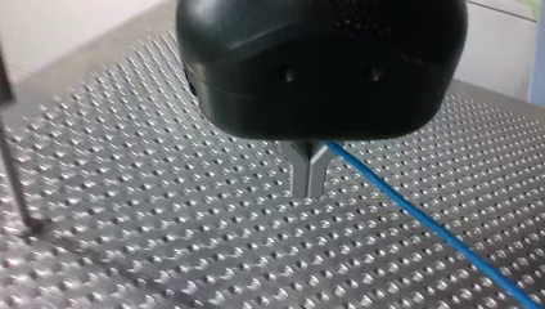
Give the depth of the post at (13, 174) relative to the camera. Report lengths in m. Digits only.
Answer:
0.244
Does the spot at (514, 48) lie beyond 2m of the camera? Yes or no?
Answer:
no
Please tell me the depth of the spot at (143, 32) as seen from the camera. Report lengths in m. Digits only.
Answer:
0.539
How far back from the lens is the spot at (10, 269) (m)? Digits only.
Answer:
0.251
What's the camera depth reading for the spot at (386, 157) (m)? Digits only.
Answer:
0.434
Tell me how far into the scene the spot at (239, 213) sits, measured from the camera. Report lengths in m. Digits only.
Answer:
0.327
